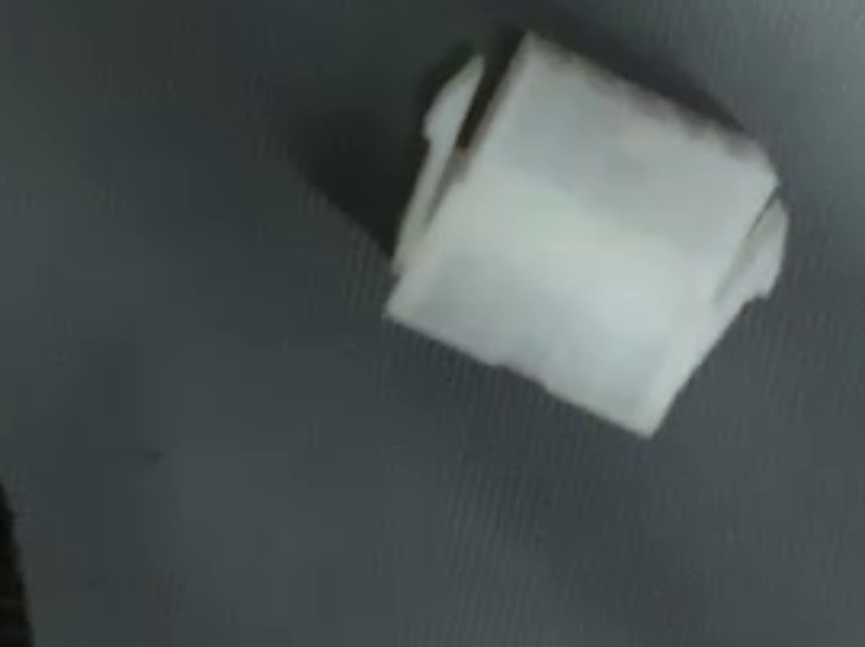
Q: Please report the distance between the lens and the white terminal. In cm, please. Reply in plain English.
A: It's roughly 15.4 cm from the lens.
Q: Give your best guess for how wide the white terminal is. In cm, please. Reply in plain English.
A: About 2.8 cm.
